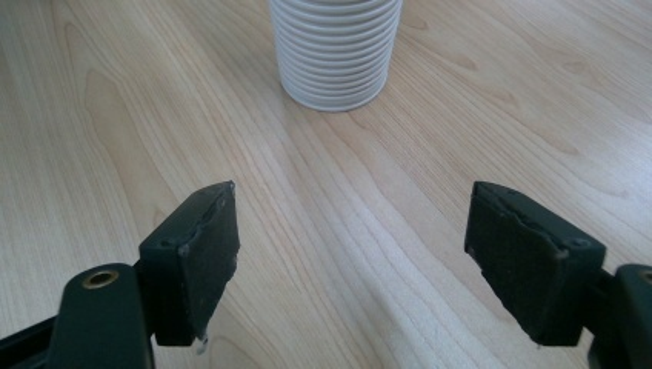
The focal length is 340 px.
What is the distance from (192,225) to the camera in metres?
0.07

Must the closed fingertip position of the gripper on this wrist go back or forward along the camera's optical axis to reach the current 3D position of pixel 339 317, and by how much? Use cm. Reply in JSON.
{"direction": "forward", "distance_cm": 4.6}

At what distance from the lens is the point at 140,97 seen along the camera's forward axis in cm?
22.0

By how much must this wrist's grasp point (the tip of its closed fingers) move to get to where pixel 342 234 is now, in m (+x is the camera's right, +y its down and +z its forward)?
(0.000, 0.020, 0.064)

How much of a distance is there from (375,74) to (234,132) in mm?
93

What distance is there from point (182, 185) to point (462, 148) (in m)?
0.17

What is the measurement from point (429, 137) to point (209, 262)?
0.16 m

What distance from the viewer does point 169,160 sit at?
19.8 cm

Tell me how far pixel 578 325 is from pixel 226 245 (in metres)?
0.08

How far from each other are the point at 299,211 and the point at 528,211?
12.2cm

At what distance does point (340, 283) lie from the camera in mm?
165

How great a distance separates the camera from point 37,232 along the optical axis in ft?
0.59

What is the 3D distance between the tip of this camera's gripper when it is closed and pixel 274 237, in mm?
76

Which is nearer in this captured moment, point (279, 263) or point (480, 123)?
point (279, 263)

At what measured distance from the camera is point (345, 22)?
15.8cm

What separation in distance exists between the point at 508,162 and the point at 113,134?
24.1 cm

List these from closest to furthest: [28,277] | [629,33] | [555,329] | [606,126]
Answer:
[555,329] < [28,277] < [606,126] < [629,33]

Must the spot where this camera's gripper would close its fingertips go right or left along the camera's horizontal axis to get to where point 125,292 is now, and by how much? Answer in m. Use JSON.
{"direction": "left", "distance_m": 0.046}

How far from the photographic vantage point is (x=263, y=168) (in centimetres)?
19.5

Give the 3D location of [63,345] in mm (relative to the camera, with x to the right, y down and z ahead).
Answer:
(-39, 24, 50)

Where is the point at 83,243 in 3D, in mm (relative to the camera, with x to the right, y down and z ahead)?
(-128, 32, 176)

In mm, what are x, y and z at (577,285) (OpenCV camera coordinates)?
(50, 20, 66)

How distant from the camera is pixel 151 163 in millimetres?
197

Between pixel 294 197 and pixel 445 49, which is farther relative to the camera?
pixel 445 49

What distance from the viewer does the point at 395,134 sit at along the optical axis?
8.09 inches

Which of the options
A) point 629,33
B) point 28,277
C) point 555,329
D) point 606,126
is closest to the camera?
point 555,329

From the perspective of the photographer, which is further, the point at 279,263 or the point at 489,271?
the point at 279,263
